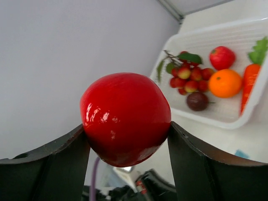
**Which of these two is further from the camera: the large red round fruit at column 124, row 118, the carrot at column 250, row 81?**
The carrot

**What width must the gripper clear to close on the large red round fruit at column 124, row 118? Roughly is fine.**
0.07 metres

